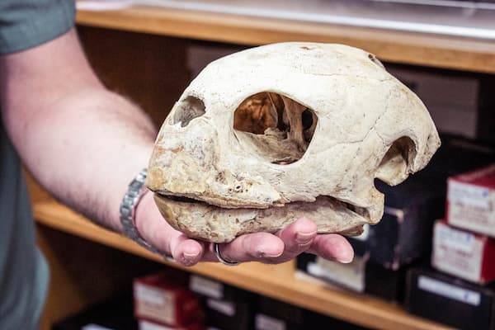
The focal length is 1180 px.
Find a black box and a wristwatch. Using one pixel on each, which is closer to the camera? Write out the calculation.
Black box: at (418, 205), depth ≈ 126.9 cm
Wristwatch: at (131, 208), depth ≈ 106.4 cm
Compare the depths: 106.4 < 126.9
Closer to the camera: wristwatch
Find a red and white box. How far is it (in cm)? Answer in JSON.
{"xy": [473, 200], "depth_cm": 122.9}
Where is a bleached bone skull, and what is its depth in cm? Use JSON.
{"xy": [288, 142], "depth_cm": 95.2}
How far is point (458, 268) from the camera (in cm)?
126.7
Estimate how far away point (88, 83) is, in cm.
122.0
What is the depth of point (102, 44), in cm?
165.7
